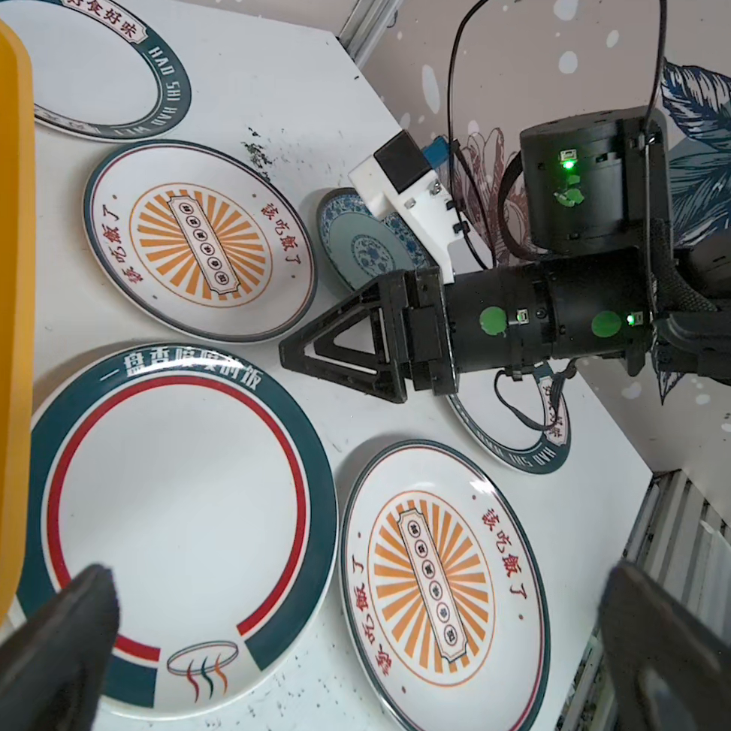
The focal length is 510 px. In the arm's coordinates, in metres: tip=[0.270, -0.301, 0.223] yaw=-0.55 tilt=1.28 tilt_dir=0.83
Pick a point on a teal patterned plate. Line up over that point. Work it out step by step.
Teal patterned plate: at (360, 247)
Going straight down, the gripper lands at: (96, 718)
Offset right in the picture: about 0.134 m
Offset up in the picture: about 0.355 m
Picture right, in the arm's axes = (cos(yaw), sin(yaw)) = (cos(-0.55), sin(-0.55)) = (0.853, -0.523)
Picture up, in the arm's axes = (-sin(yaw), cos(yaw)) = (0.523, 0.853)
Move = offset right * picture right + offset up * picture up = 0.134 * (0.853, -0.523) + 0.355 * (0.523, 0.853) = (0.300, 0.233) m
Goal = tip + move = (0.270, -0.301) + (0.300, 0.233) = (0.570, -0.068) m
Length of the move = sqrt(0.300^2 + 0.233^2) = 0.380 m
Lined up already (within 0.02 m)? 0.380 >= 0.02, so no
